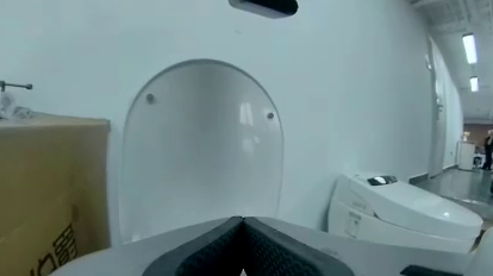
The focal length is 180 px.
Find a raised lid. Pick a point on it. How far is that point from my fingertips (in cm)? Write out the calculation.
Where the fingertips would meet: at (249, 212), depth ≈ 11.0 cm
Raised lid: at (201, 144), depth ≈ 36.7 cm
Ahead = object depth - fingertip depth = 36.7 - 11.0 = 25.7 cm
Right of the fingertips ≈ -8.1 cm
Down from the fingertips ≈ -2.3 cm
Straight-line distance = sqrt(ahead^2 + right^2 + down^2) = sqrt(25.7^2 + (-8.1)^2 + (-2.3)^2) = 27.0 cm
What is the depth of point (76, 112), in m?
0.443
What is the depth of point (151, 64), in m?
0.531
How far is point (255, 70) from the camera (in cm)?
67.5
